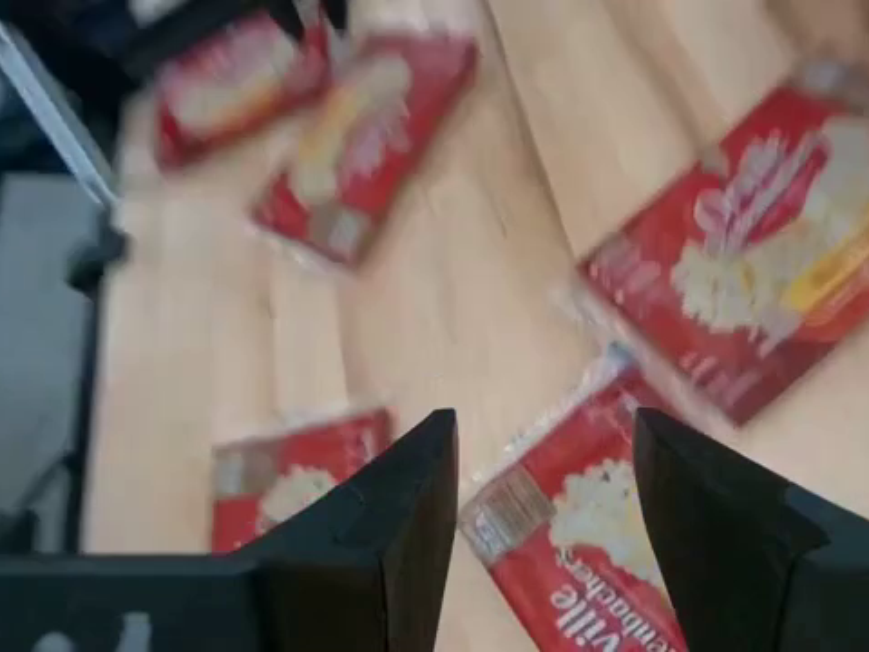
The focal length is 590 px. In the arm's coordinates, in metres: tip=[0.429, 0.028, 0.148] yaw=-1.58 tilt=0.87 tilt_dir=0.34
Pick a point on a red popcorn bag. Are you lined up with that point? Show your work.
Red popcorn bag: at (277, 471)
Where the gripper would land, going straight down: (665, 522)
Error right in the image ≈ -0.186 m
Error up in the image ≈ 0.031 m
Image right, in the arm's axes = (cos(yaw), sin(yaw)) = (cos(-1.58), sin(-1.58)) = (-0.009, -1.000)
Image up, in the arm's axes = (-sin(yaw), cos(yaw)) = (1.000, -0.009)
Move = error right × image right + error up × image up = -0.186 × (-0.009, -1.000) + 0.031 × (1.000, -0.009) = (0.033, 0.186) m
Goal = tip + move = (0.429, 0.028) + (0.033, 0.186) = (0.462, 0.214) m
Distance to move = √(0.033² + 0.186²) = 0.189 m
Lined up (within 0.02 m)? 0.189 ≥ 0.02, so no
